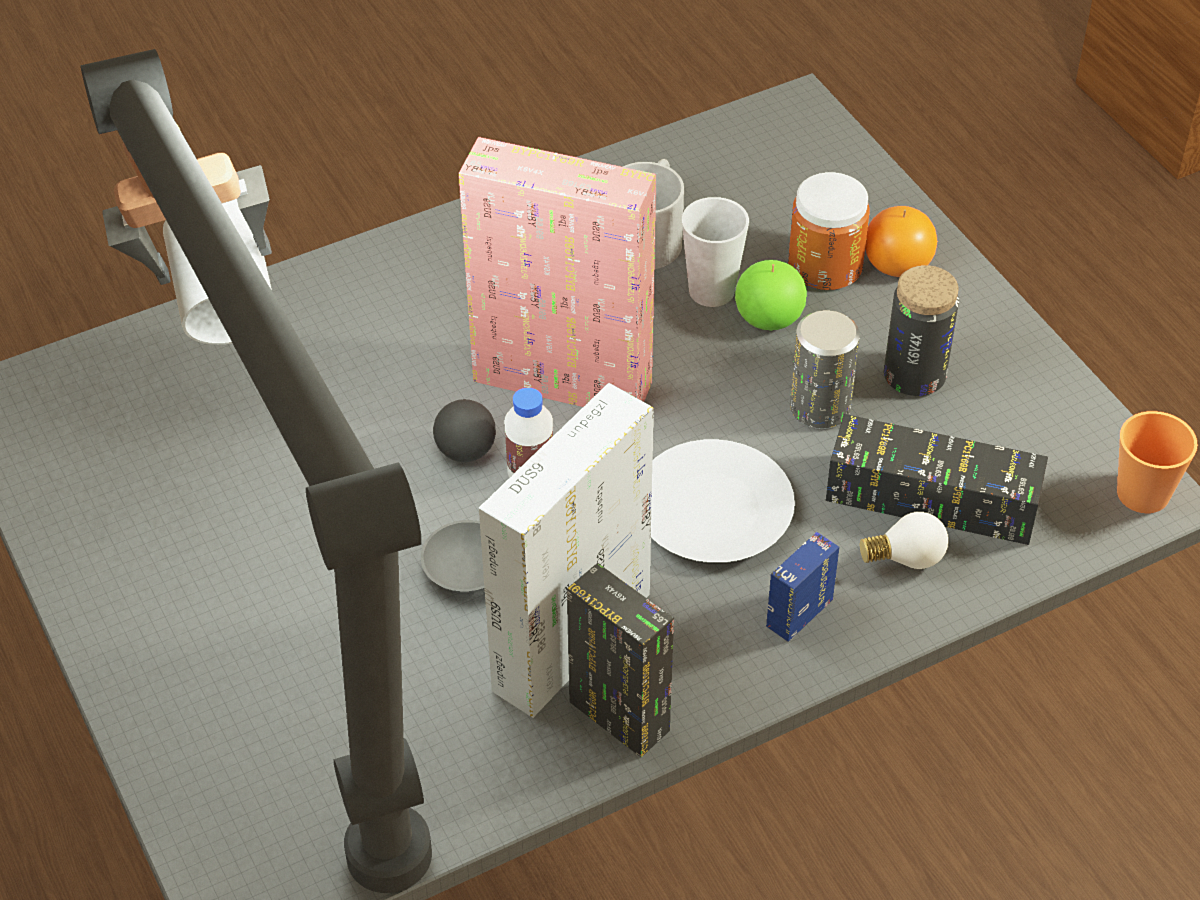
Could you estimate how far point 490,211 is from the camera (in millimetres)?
2204

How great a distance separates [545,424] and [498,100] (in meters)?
1.942

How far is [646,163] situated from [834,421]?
1.291 ft

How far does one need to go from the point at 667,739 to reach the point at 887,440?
0.404 metres

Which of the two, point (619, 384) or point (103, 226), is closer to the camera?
point (619, 384)

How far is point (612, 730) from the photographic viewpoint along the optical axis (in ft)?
6.866

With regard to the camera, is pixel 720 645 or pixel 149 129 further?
pixel 720 645

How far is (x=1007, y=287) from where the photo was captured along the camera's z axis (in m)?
2.501

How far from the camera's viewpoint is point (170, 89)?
13.485 feet

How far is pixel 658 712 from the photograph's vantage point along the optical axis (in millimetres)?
2056

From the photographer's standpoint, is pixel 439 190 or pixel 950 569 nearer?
pixel 950 569

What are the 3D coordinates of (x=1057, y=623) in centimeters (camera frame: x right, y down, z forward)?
(68.6, 26.0, 328.0)

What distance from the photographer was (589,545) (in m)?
2.028

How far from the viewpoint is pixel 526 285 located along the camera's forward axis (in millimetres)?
2267

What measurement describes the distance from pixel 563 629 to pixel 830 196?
652mm

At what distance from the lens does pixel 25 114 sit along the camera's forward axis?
160.00 inches

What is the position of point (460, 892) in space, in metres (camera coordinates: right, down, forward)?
(-0.190, 0.604, 2.983)

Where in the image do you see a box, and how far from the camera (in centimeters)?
(802, 586), 212.1 centimeters
